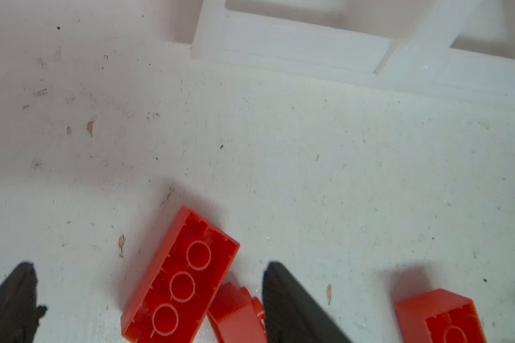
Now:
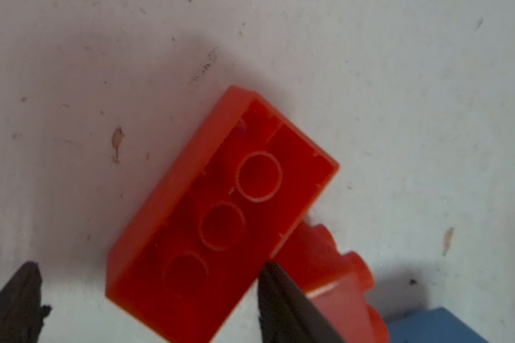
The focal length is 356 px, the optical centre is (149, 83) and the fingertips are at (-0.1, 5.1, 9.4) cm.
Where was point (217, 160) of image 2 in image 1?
[175, 248]
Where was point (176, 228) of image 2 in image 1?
[157, 290]
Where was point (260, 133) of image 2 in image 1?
[196, 230]
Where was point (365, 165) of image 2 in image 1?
[268, 247]
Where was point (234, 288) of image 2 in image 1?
[193, 324]
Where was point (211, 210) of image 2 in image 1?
[175, 277]
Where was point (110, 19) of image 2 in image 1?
[115, 173]
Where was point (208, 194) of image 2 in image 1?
[173, 268]
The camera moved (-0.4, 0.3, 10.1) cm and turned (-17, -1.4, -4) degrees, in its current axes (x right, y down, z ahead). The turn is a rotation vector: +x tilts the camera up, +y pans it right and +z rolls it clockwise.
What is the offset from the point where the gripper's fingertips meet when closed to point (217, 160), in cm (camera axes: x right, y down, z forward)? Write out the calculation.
In image 1: (175, 248)
Lens distortion: small
Without the rotation = (175, 248) rotated by (17, 1.4, 4) degrees = (174, 134)
Disparity in x = 174 − 217 = -43 px
Pixels from centre = 174 − 149 = 25 px
Depth = (focal length × move right − pixels from centre × move ahead) ÷ disparity = (356 × (-0.4) − 25 × 10.1) ÷ (-43) = (-142.4 − 252.5) ÷ (-43) = -394.9 ÷ (-43) = 9.2 cm
Right of the camera = (x − centre x) × depth ÷ focal length = (217 − 149) × 9.2 ÷ 356 = 1.8 cm
Down from the camera = (y − centre y) × depth ÷ focal length = (160 − 83) × 9.2 ÷ 356 = 2.0 cm
From the fingertips = (right, down, depth) − fingertips = (1.8, 2.0, 9.2) − (-0.1, 5.1, 9.4) = (1.9, -3.1, -0.2) cm
Would closing now pinch that exact spot? no
